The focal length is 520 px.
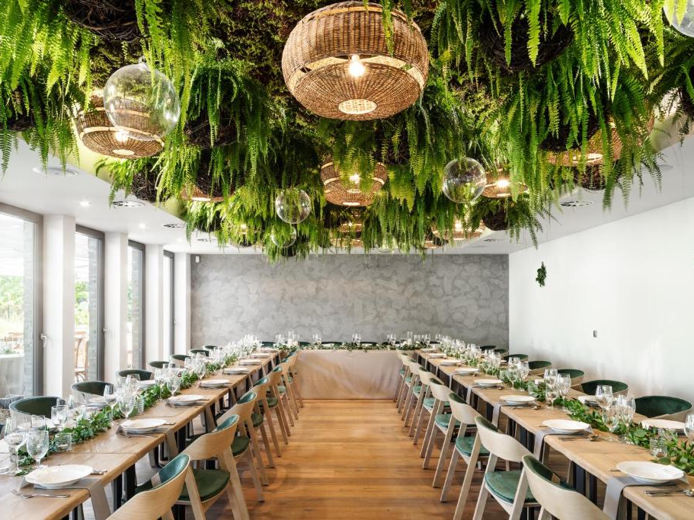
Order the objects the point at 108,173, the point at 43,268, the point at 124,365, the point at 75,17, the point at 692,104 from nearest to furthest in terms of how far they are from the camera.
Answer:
the point at 75,17 → the point at 692,104 → the point at 108,173 → the point at 43,268 → the point at 124,365

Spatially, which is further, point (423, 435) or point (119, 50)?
point (423, 435)

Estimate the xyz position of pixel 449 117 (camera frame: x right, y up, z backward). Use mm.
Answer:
(613, 855, -3146)

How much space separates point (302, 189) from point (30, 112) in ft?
8.72

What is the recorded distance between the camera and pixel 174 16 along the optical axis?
1.60 metres

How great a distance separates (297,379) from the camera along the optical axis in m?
9.21

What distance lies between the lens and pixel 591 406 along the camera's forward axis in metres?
4.13

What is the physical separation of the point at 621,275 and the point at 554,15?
633 centimetres

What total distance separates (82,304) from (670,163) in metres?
7.85

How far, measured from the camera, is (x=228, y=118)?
2794mm

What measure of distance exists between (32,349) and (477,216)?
575 cm

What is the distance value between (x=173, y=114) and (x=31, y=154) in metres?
2.71

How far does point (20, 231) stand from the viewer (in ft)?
21.5

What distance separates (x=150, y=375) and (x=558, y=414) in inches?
194

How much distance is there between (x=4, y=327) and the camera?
242 inches

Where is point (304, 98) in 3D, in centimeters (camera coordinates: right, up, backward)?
(-17, 63, -205)

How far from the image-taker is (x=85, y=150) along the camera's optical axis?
4.67 metres

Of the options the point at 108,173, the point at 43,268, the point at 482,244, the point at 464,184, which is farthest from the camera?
the point at 482,244

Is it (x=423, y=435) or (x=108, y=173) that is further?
(x=423, y=435)

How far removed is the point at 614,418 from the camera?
10.9 ft

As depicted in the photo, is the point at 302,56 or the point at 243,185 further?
the point at 243,185

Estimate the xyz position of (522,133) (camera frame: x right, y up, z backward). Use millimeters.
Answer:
(836, 600, -2490)

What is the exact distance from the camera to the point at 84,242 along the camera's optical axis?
8.19 m
